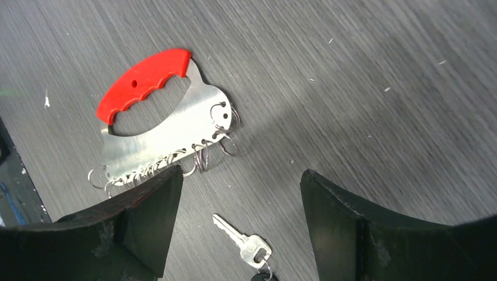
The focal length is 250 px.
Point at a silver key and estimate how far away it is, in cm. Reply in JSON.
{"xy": [251, 243], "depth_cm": 19.0}
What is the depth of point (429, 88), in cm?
13.2
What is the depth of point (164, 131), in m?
0.21
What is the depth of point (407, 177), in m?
0.14
